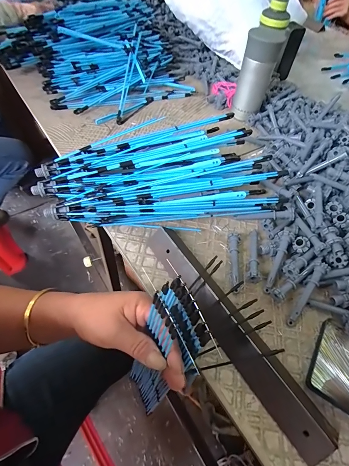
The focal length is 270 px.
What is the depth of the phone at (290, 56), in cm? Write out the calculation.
Opposite edges: (300, 26), (280, 80)
True span parallel to the image plane ≈ 15.4 cm
Apparent span = √((300 − 280)² + (80 − 26)²) = 58 px
Depth = focal length × true span / apparent span = 270 × 15.4 / 58 = 71.7 cm
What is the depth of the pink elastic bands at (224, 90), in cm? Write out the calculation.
Opposite edges: (234, 82), (227, 107)
True span parallel to the image plane ≈ 6.6 cm
Apparent span = √((234 − 227)² + (107 − 82)²) = 26 px
Depth = focal length × true span / apparent span = 270 × 6.6 / 26 = 68.5 cm
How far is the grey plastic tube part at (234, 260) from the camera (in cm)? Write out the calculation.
Opposite edges: (233, 232), (234, 286)
True span parallel to the image plane ≈ 7.8 cm
Apparent span = √((234 − 233)² + (286 − 232)²) = 54 px
Depth = focal length × true span / apparent span = 270 × 7.8 / 54 = 39.0 cm
